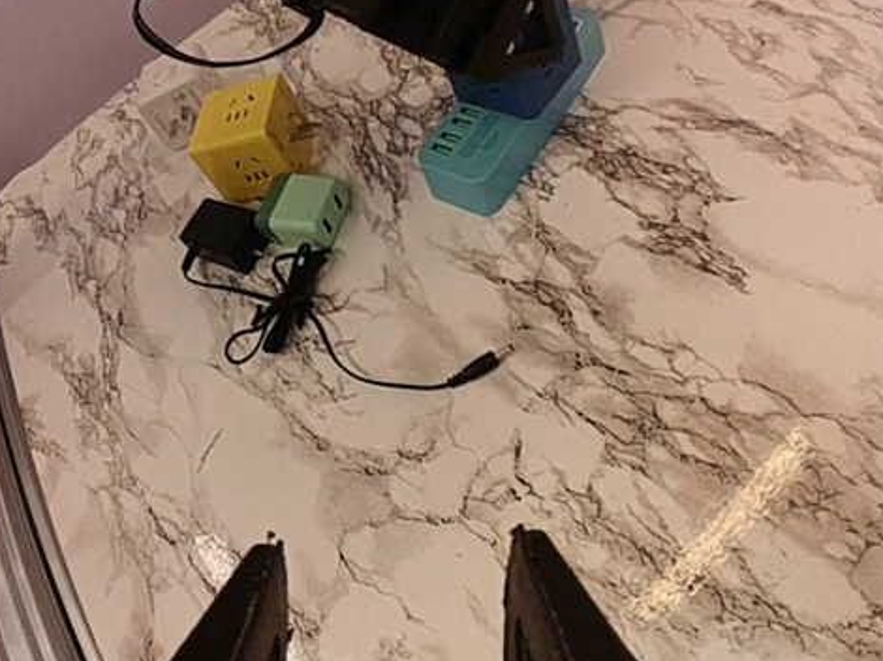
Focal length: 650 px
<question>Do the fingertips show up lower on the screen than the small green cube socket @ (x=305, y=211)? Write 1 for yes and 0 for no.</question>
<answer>1</answer>
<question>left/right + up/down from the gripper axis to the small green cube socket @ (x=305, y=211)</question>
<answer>Left: 4.3 cm, then down: 6.2 cm</answer>
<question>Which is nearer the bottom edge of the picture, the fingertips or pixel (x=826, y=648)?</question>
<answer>Pixel (x=826, y=648)</answer>
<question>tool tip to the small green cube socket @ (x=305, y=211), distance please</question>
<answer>29.8 cm</answer>
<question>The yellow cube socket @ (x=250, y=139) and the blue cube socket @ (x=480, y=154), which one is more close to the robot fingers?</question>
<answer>The blue cube socket</answer>
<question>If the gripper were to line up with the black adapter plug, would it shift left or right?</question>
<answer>Left</answer>
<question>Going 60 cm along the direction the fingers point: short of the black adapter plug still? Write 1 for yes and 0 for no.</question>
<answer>0</answer>
